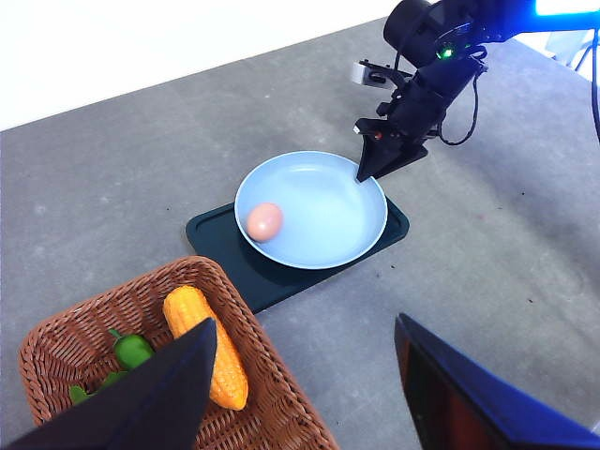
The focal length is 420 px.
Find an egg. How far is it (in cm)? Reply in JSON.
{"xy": [265, 219], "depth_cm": 53.6}
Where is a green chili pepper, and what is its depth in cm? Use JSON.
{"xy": [132, 349], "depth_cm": 41.3}
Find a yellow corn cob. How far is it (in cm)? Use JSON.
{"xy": [186, 307], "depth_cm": 42.7}
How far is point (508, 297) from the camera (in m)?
0.529
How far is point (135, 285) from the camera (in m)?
0.441
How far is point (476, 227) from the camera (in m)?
0.602
